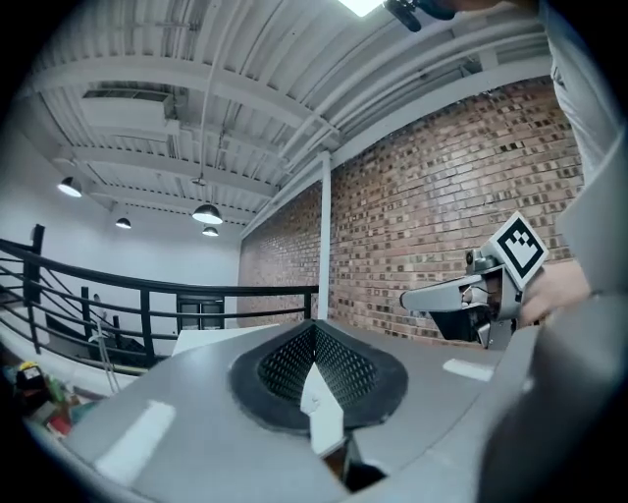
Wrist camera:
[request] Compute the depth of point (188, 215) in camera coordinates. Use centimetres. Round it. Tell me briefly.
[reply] In this image, the depth of point (188, 215) is roughly 435 centimetres.
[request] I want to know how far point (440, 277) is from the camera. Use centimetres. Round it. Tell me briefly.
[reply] Seen from the camera, point (440, 277) lies at a depth of 76 centimetres.
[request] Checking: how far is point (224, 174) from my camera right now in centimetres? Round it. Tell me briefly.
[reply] The distance between the lens and point (224, 174) is 254 centimetres.
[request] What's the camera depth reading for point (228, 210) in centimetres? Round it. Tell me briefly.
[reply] Looking through the camera, point (228, 210) is about 439 centimetres away.
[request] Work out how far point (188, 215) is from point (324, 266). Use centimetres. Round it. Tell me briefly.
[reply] The actual distance between point (188, 215) and point (324, 266) is close to 564 centimetres.
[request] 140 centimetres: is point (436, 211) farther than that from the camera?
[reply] no
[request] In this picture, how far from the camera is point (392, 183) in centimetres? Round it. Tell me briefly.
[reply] Point (392, 183) lies at roughly 109 centimetres from the camera.
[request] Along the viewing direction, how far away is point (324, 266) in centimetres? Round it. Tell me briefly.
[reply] The camera is separated from point (324, 266) by 141 centimetres.
